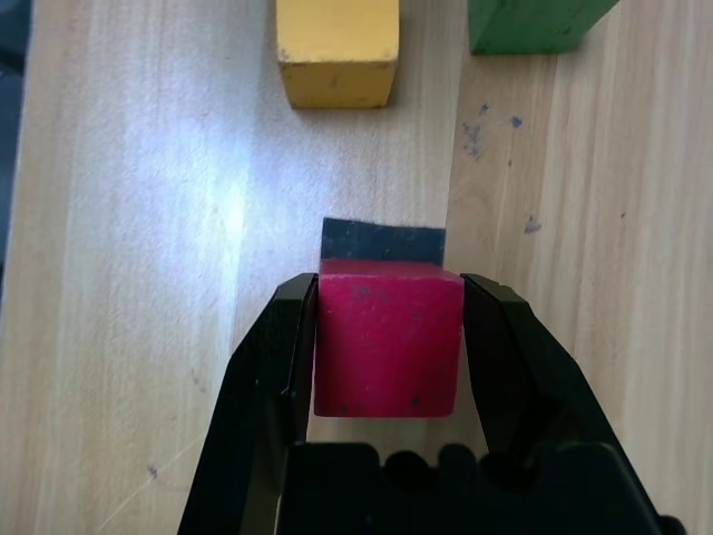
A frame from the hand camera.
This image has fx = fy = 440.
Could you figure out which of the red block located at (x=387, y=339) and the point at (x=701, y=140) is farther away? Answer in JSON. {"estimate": "point at (x=701, y=140)"}
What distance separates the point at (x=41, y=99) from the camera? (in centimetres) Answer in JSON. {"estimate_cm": 18.2}
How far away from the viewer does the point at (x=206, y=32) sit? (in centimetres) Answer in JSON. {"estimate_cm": 18.5}
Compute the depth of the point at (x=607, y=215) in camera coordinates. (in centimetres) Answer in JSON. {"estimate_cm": 18.7}
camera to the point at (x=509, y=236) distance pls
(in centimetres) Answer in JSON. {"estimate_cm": 18.6}
